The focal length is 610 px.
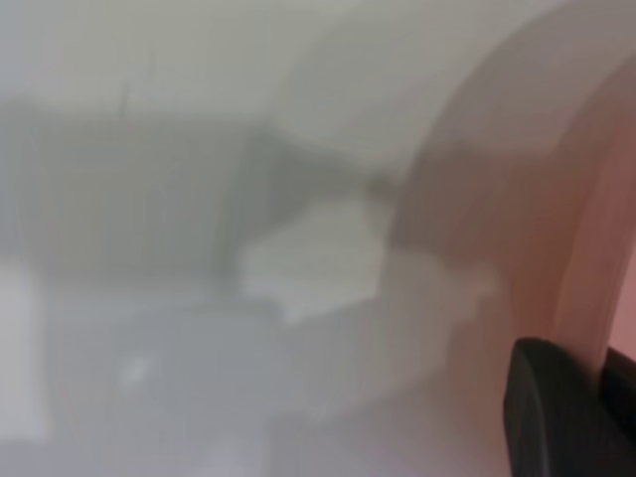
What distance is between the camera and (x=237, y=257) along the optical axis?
0.153 m

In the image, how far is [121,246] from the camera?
14.4 centimetres

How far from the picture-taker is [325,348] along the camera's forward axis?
6.36 inches

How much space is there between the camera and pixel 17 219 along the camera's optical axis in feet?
0.445

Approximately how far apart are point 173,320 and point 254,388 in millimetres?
27

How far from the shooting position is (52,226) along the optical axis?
139 mm

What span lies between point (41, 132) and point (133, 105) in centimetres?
2.1

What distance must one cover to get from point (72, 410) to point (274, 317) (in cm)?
5.2

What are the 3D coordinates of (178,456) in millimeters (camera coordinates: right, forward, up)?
(-36, 149, -51)

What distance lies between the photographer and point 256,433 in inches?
6.14

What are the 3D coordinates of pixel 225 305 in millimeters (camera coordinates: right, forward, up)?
(-25, 153, -15)

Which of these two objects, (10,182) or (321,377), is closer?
(10,182)

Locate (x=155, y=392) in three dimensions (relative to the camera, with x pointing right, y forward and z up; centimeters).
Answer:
(-4.1, 14.8, -3.5)

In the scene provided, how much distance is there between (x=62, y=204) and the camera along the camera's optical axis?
0.458 ft

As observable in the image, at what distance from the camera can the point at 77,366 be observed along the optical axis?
141 mm

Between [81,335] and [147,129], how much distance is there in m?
0.051

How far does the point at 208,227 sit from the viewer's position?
0.151 metres

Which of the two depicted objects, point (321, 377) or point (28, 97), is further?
point (321, 377)

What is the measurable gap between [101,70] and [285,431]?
99mm

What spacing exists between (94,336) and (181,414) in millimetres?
28
